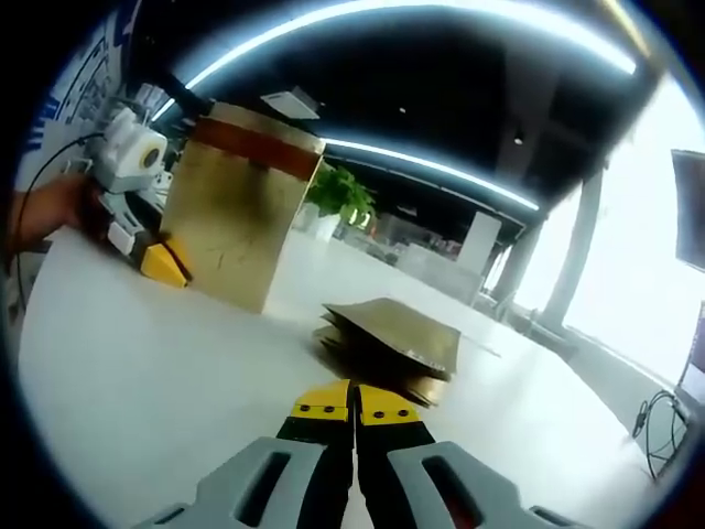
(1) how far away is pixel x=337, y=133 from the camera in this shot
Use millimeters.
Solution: 4113 mm.
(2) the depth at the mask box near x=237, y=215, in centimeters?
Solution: It's about 16.9 cm away.
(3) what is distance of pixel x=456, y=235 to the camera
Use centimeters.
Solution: Approximately 555.2 cm.
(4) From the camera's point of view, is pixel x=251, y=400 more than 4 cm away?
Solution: Yes.
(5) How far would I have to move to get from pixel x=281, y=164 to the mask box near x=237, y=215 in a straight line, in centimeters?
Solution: Somewhere around 5.5 cm.
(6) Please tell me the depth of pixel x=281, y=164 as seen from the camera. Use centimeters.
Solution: That's 16.4 cm.
